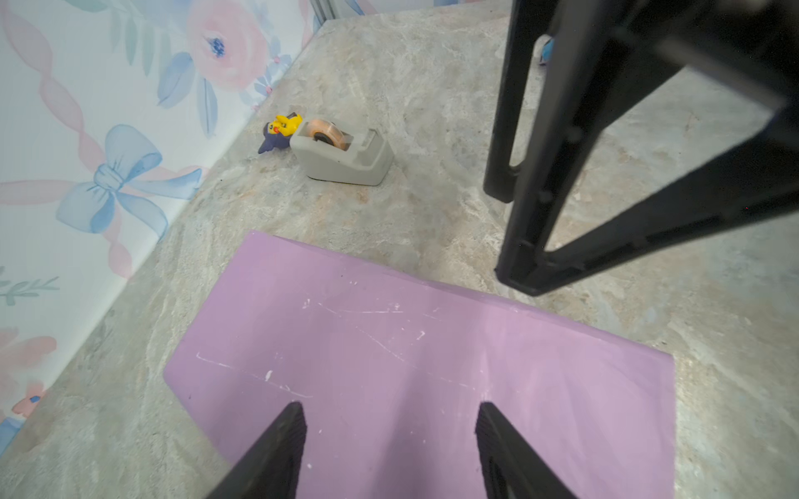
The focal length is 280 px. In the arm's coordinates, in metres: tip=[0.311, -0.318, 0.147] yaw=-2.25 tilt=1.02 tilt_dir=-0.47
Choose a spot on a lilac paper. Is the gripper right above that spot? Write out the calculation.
Lilac paper: at (317, 328)
Spot straight below the gripper: (426, 420)
Offset right in the image ~ -0.069 m
Offset up in the image ~ 0.050 m
Image right, in the arm's axes = (cos(yaw), sin(yaw)) = (cos(-2.25), sin(-2.25)) = (-0.628, -0.778)
Image up, in the arm's axes = (-sin(yaw), cos(yaw)) = (0.778, -0.628)
Move = offset right * image right + offset up * image up = -0.069 * (-0.628, -0.778) + 0.050 * (0.778, -0.628) = (0.082, 0.022) m
New position = tip + move = (0.311, -0.318) + (0.082, 0.022) = (0.393, -0.296) m
Distance to move = sqrt(0.082**2 + 0.022**2) = 0.085 m
Lined up (within 0.02 m)? 0.085 >= 0.02, so no
